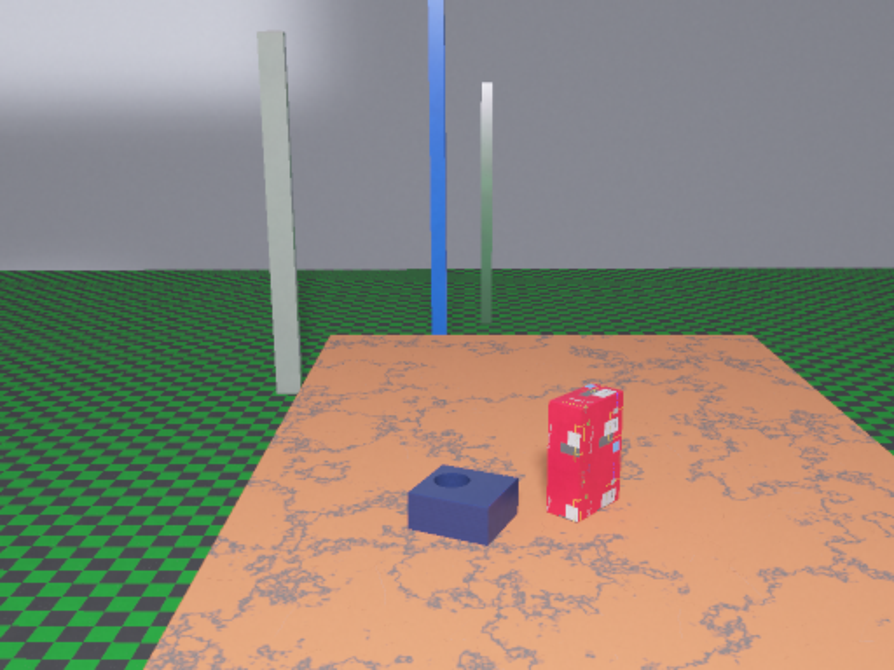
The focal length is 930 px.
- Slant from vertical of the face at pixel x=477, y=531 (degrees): 0 degrees
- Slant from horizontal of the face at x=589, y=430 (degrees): 90 degrees
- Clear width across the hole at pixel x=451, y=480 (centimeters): 3 cm
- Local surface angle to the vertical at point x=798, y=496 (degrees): 90 degrees
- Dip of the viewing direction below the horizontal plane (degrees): 15 degrees
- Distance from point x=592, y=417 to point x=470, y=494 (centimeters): 12 cm
